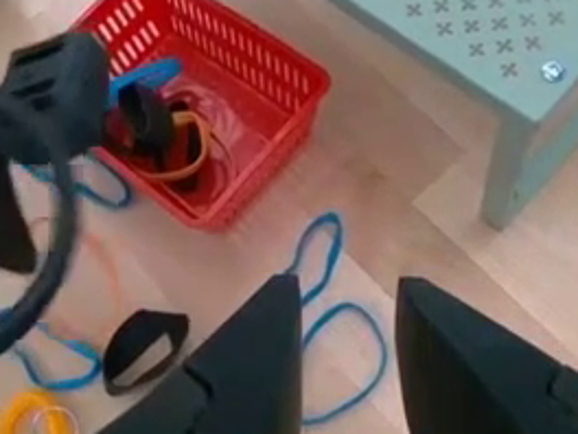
The spot at pixel (x=209, y=82) vs the spot at pixel (x=90, y=397), which is nearer the lens?
The spot at pixel (x=90, y=397).
Along the viewing direction, how far away is the spot at pixel (x=263, y=101) in inches? Roughly is fine. Don't use digits.
Eighteen inches.
How much distance separates the camera from the spot at pixel (x=449, y=264) in inches? Roughly is fine. Don't use digits.
Sixteen inches.
depth of the spot at pixel (x=469, y=250)
Measure in inches. Roughly is fine. Don't use digits.
Sixteen inches.
Looking at this photo, what's the depth of the spot at pixel (x=565, y=112) in inches? Roughly is fine. Don't use digits.
Sixteen inches.
